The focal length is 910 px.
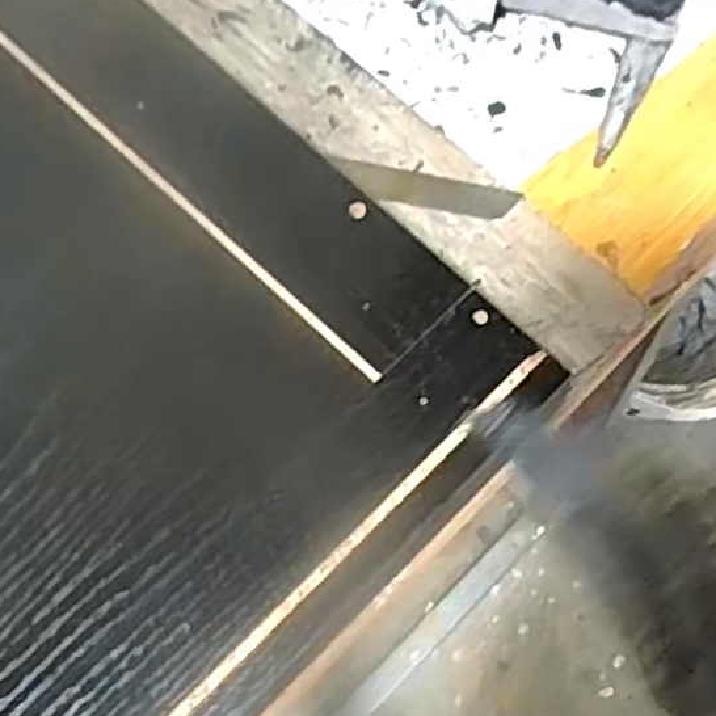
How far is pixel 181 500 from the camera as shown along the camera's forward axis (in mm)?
337

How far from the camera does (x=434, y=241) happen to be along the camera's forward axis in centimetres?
42.4

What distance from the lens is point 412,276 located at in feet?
1.145

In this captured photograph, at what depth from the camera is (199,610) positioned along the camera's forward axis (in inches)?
12.10

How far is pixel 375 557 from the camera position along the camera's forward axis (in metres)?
0.316

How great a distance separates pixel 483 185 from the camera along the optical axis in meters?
0.437

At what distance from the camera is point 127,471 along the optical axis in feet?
1.128

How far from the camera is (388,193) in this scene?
0.436 meters

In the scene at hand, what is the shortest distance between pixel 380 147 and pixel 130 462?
0.634 feet

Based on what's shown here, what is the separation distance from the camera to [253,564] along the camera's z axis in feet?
1.028

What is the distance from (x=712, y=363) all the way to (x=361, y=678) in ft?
1.942

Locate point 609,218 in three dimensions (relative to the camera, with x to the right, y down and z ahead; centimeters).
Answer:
(12.2, -6.6, 43.7)

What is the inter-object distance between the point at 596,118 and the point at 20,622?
0.338 metres

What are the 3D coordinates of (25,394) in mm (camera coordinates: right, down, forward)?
(-123, 16, 361)

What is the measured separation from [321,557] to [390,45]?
0.283m

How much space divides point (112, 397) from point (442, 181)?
0.183m

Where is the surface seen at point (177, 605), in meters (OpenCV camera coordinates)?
(-0.060, 0.085, 0.309)
